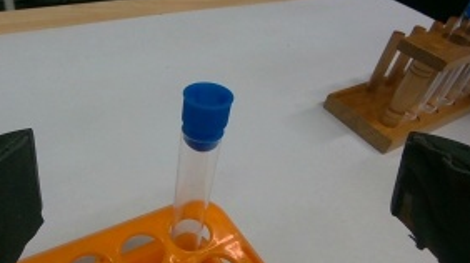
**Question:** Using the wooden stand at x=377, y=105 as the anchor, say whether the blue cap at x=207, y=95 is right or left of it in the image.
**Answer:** left

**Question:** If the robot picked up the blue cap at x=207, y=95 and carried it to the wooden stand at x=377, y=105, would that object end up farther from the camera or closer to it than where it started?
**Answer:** farther

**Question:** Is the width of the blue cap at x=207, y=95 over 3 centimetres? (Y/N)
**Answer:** N

